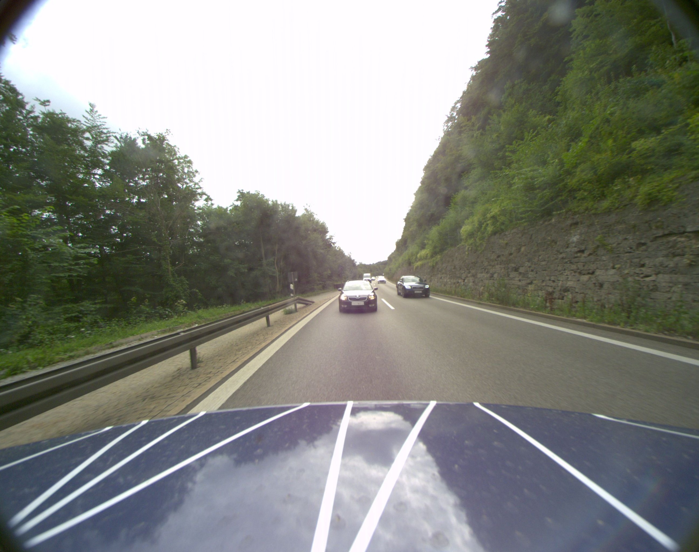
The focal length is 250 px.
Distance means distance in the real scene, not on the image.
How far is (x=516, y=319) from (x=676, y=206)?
475 centimetres

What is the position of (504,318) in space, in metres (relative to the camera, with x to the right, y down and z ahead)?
(5.60, 1.46, 8.96)

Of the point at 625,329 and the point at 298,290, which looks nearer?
the point at 625,329

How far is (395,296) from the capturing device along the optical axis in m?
19.7

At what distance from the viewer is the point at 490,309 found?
445 inches

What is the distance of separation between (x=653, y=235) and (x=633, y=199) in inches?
53.6

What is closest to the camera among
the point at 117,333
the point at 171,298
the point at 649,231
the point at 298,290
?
the point at 649,231

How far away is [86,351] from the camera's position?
796 centimetres

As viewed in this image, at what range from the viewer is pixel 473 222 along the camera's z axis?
59.1ft

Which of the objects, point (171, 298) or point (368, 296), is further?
point (171, 298)

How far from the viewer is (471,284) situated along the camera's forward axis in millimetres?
16209

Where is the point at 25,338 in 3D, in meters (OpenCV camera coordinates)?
(-11.03, 2.01, 8.32)

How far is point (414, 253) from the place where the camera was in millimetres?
41095

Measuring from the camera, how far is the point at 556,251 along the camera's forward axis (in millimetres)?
9613

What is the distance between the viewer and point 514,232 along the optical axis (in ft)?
41.2

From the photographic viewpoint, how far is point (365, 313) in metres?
11.5

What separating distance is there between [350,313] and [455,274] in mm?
11536

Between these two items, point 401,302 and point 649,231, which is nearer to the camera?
point 649,231

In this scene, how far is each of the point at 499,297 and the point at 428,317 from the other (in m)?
4.40

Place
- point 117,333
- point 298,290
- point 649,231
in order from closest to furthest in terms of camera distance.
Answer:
point 649,231 → point 117,333 → point 298,290

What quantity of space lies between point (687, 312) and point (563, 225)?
4.93 metres

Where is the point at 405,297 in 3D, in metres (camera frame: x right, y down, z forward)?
(4.24, 1.44, 18.86)

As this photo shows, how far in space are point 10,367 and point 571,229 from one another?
17.6 meters
